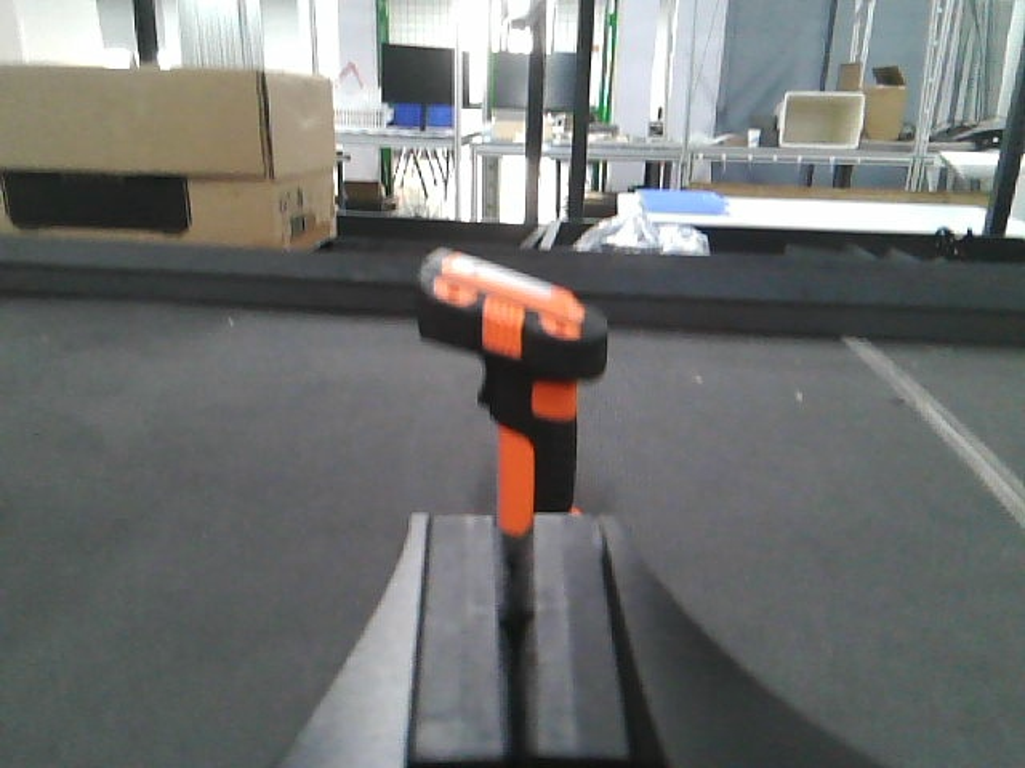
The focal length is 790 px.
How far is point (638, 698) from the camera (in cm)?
7.9
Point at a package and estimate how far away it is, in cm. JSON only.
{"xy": [180, 156], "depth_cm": 102.0}
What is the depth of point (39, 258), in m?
1.045
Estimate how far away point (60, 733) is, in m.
0.354
